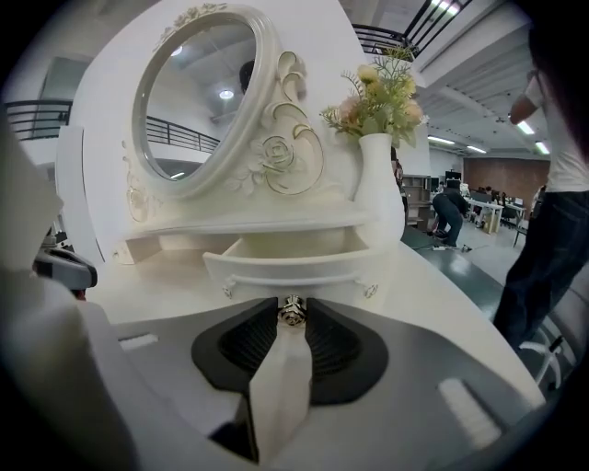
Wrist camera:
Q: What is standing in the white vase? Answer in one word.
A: Flowers
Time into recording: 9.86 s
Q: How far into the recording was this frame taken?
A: 9.86 seconds
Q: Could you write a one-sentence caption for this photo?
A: A gripper reaches toward a white vanity with an ornate oval mirror in a large indoor workspace.
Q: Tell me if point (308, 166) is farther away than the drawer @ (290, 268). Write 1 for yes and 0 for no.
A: 1
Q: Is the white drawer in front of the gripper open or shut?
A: Pulled open
